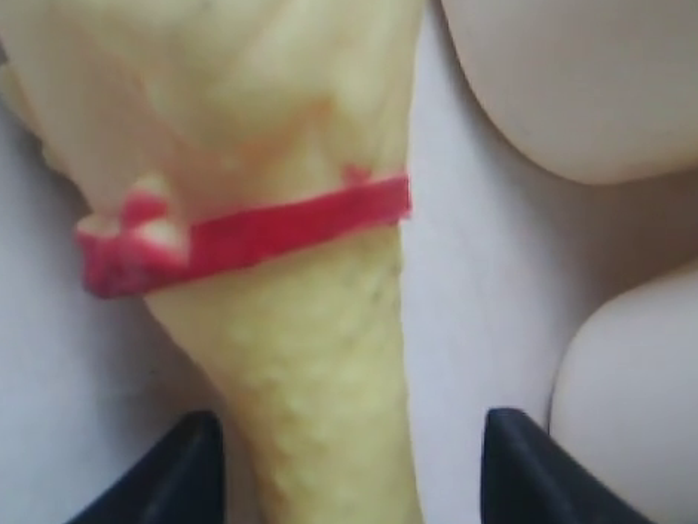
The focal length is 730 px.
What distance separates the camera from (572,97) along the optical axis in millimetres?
176

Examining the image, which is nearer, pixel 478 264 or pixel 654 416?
pixel 654 416

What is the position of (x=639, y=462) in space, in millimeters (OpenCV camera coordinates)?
(60, 42, 152)

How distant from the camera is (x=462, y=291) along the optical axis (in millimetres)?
186

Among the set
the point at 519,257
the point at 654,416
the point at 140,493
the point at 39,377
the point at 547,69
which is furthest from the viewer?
the point at 519,257

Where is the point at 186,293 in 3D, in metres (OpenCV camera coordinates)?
(-0.022, 0.004, 0.099)

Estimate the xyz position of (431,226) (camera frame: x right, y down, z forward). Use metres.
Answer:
(0.021, -0.009, 0.185)

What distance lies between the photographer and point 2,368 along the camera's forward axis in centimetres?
12.3

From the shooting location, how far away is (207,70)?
0.081 meters

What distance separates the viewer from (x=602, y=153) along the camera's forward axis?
0.611ft

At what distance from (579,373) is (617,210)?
7.2cm

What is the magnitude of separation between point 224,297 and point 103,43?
3.4cm

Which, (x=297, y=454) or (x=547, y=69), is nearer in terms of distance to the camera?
(x=297, y=454)

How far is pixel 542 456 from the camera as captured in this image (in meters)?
0.097

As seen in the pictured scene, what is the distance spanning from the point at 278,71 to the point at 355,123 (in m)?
0.013

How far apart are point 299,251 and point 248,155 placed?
0.050 feet

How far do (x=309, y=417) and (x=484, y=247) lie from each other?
0.104 m

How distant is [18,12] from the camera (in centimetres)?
9.6

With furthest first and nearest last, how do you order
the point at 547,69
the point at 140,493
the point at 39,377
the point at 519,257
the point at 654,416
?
1. the point at 519,257
2. the point at 547,69
3. the point at 654,416
4. the point at 39,377
5. the point at 140,493

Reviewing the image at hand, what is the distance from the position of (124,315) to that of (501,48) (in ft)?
0.367

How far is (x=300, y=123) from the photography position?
0.284 ft

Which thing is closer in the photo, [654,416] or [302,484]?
[302,484]

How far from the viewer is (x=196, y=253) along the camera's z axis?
3.69 inches
